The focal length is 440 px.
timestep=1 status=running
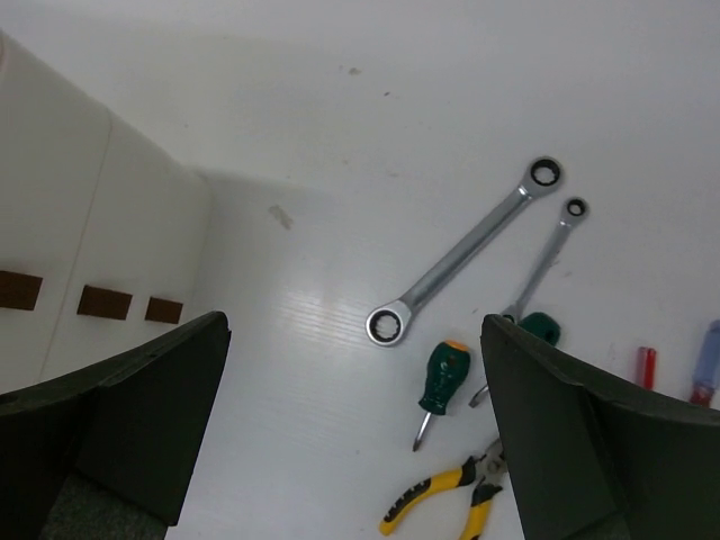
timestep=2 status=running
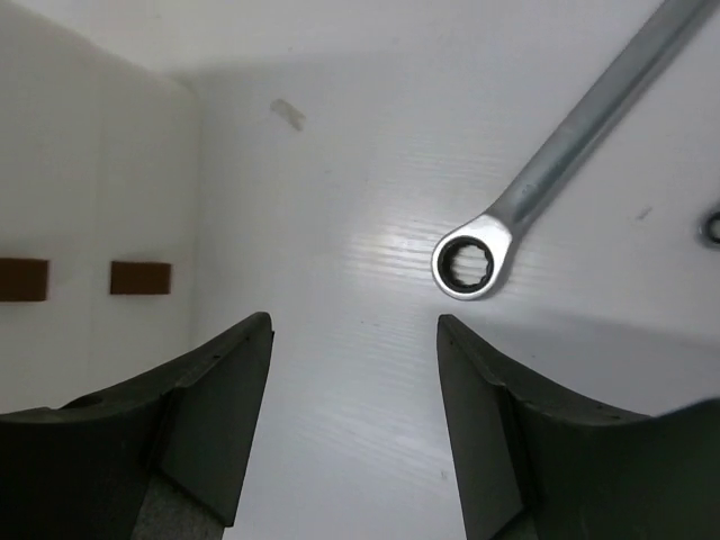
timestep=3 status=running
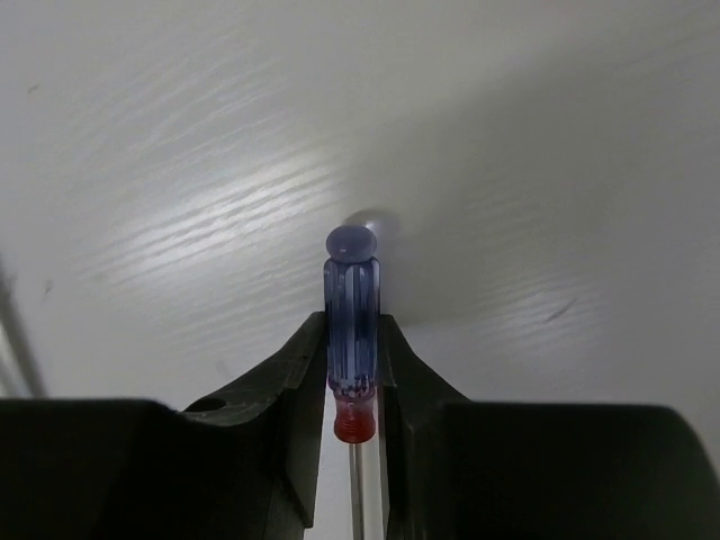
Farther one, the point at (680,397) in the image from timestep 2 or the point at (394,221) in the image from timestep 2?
The point at (394,221) in the image from timestep 2.
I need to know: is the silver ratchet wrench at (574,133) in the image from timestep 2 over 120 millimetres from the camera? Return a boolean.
True
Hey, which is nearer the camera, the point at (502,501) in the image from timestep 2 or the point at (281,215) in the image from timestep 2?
The point at (502,501) in the image from timestep 2.
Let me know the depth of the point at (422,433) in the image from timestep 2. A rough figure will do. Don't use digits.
Two hundred thirty-nine millimetres.
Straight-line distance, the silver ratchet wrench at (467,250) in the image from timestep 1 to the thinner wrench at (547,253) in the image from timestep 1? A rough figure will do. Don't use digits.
Seventy millimetres.
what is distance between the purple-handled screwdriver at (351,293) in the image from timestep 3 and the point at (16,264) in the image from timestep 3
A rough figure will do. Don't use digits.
One hundred twenty-six millimetres.
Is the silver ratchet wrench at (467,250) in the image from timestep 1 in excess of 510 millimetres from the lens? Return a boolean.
False
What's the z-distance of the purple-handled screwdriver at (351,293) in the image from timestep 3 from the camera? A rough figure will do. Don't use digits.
One hundred thirty-two millimetres.
